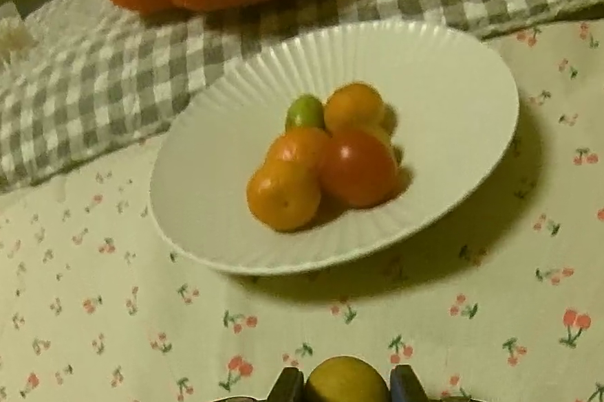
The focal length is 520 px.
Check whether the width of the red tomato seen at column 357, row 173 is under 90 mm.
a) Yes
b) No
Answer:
a
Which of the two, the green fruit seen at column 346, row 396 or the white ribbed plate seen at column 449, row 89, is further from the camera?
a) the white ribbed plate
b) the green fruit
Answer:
a
